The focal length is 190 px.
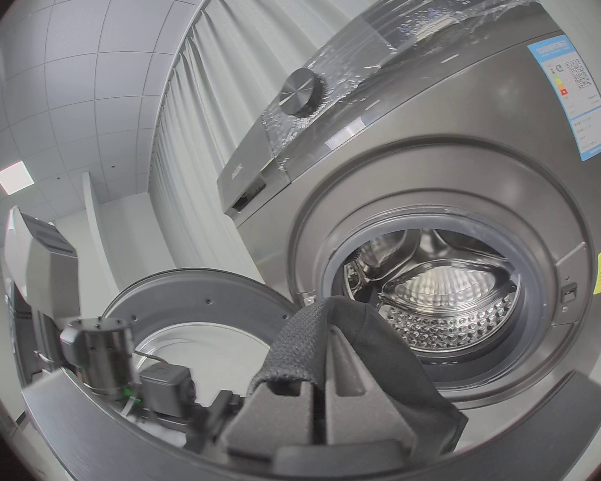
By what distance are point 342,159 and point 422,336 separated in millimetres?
429

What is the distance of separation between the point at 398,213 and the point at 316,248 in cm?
13.9

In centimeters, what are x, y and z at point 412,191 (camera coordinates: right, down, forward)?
(11.6, -5.0, 16.7)

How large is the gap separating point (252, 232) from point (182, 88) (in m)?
2.222

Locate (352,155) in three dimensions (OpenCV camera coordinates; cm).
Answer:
(5.6, -9.2, 18.3)

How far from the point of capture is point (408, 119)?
132 millimetres

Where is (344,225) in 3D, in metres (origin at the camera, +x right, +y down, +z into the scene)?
(0.058, -0.020, 0.236)

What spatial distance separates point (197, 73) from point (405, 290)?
2.174 m

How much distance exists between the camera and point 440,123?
0.117 metres

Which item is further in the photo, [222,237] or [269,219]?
[222,237]

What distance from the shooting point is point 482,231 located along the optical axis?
129 mm

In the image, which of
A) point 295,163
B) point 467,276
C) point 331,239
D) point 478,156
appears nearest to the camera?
point 478,156

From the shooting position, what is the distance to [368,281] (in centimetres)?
59.4

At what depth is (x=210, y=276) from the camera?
28.8cm

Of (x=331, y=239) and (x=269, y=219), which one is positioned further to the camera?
(x=269, y=219)

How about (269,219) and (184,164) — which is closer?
(269,219)

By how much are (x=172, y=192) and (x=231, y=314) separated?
2.652 m

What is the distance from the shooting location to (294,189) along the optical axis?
0.254 meters

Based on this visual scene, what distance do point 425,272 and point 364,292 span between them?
19.4 cm

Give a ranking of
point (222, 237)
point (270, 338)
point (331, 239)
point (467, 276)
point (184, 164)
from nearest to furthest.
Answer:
point (331, 239), point (270, 338), point (467, 276), point (222, 237), point (184, 164)

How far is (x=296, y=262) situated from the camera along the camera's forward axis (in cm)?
32.8

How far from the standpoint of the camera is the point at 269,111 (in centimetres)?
23.5

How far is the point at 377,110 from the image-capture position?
0.474 ft
